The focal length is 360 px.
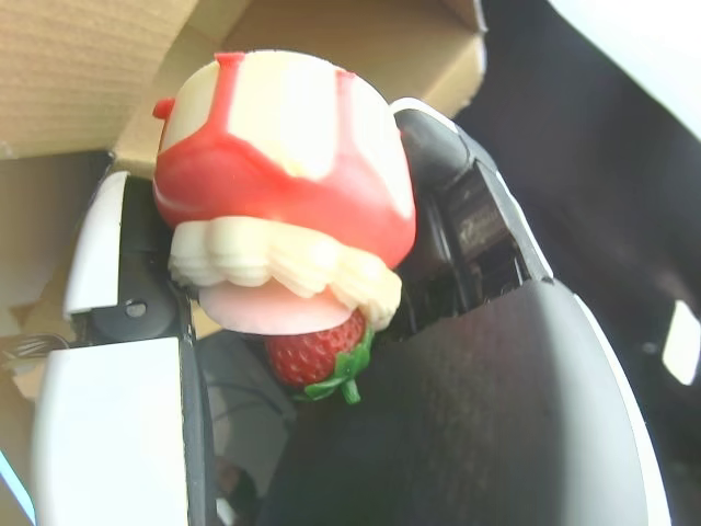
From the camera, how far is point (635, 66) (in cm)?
35.3

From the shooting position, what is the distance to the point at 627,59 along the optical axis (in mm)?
355

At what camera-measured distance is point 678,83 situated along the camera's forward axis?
0.335m
